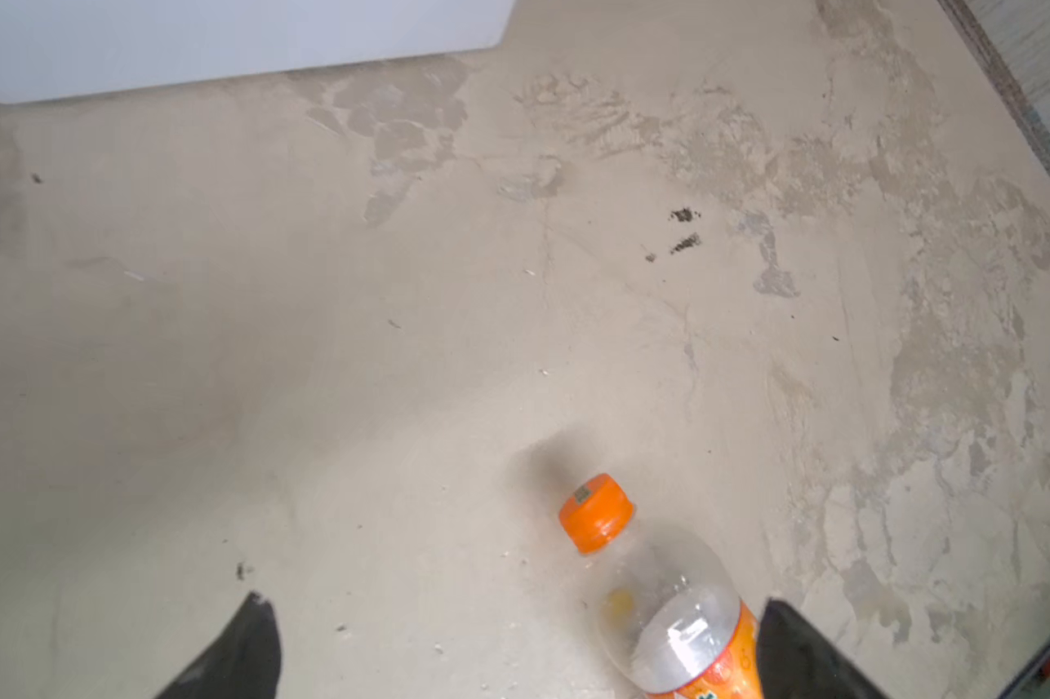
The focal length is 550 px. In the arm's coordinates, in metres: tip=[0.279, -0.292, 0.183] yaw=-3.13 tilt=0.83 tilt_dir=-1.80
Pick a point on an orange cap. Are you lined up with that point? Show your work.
Orange cap: pixel (594, 514)
Spot straight below the gripper: (416, 562)
Gap right in the picture ≈ 0.067 m
Gap up in the picture ≈ 0.018 m
Picture right, in the arm's axes = (cos(yaw), sin(yaw)) = (cos(-3.13), sin(-3.13)) = (-1.000, -0.012)
Picture up, in the arm's axes = (-sin(yaw), cos(yaw)) = (0.012, -1.000)
Move = gap right × picture right + gap up × picture up = 0.067 × (-1.000, -0.012) + 0.018 × (0.012, -1.000) = (-0.067, -0.019) m
Goal = tip + move = (0.279, -0.292) + (-0.067, -0.019) = (0.212, -0.311) m
Length of the move = √((-0.067)² + (-0.019)²) = 0.070 m
Lined up (within 0.02 m)? 0.070 ≥ 0.02, so no
